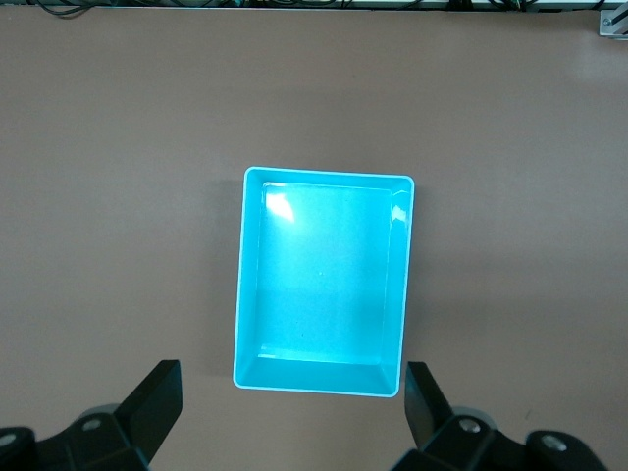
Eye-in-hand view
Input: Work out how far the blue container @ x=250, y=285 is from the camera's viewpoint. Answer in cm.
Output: 60.2 centimetres.
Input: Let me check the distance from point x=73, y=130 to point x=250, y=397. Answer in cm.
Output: 54.2 centimetres.
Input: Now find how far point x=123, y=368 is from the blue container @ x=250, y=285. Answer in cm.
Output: 27.6 centimetres.
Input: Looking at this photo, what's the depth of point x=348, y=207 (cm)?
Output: 63.8 centimetres.
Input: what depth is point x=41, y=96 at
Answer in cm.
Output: 62.8 centimetres.
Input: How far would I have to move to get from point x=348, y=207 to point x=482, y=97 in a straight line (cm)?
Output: 28.9 centimetres.
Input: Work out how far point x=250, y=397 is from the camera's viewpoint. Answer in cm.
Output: 65.0 centimetres.
